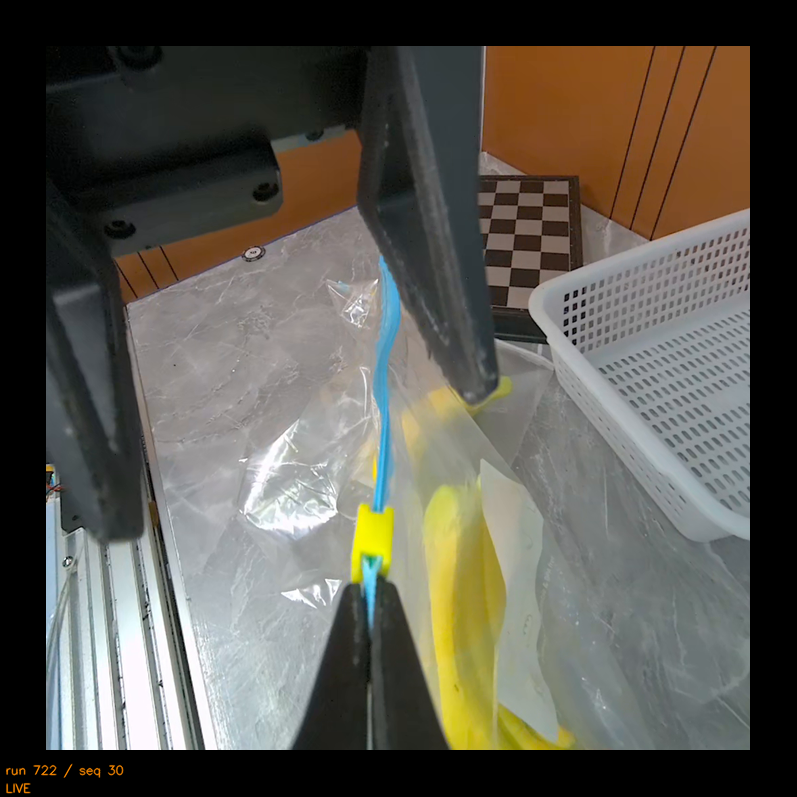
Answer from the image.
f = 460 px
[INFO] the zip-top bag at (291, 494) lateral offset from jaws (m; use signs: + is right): -0.086
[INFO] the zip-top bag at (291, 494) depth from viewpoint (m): 0.468
